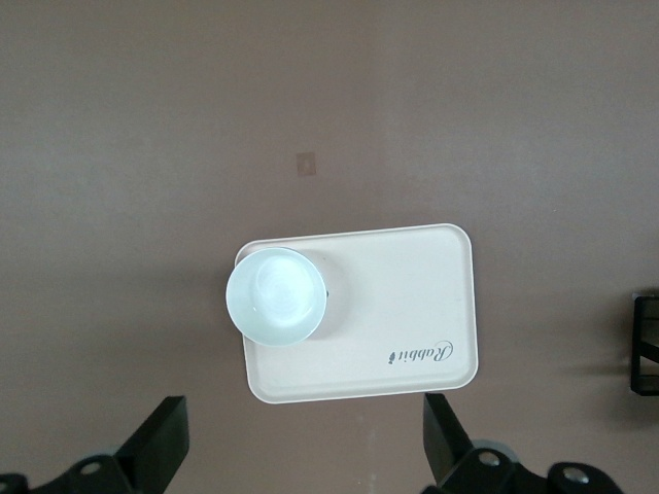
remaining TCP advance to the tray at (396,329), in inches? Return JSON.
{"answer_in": 14.3}
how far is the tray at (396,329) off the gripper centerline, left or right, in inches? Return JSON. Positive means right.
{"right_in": 3.7}
